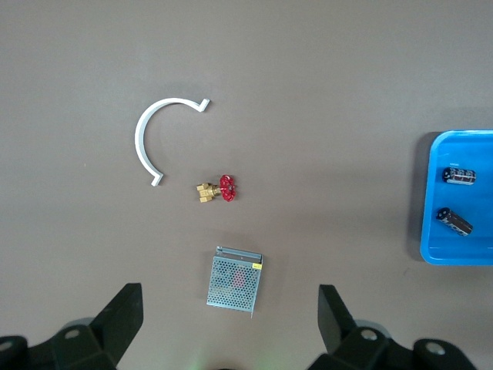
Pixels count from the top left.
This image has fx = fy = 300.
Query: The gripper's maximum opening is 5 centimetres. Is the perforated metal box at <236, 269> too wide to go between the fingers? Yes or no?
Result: Yes.
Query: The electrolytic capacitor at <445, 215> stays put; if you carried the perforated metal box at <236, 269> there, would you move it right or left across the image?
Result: Right.
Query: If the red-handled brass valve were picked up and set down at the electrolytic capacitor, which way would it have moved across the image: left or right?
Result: Right.
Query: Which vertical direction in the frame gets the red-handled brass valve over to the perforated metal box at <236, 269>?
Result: Down.
